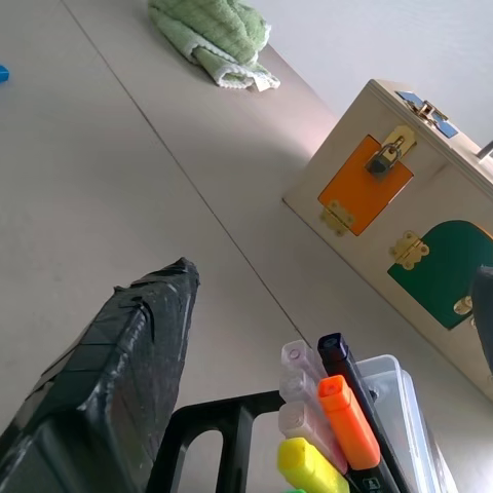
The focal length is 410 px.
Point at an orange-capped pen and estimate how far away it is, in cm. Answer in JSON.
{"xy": [344, 406], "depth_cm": 10.4}
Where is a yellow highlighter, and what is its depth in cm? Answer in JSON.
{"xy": [306, 461], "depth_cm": 9.6}
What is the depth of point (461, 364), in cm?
31.9
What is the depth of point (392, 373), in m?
0.14
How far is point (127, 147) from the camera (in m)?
0.28
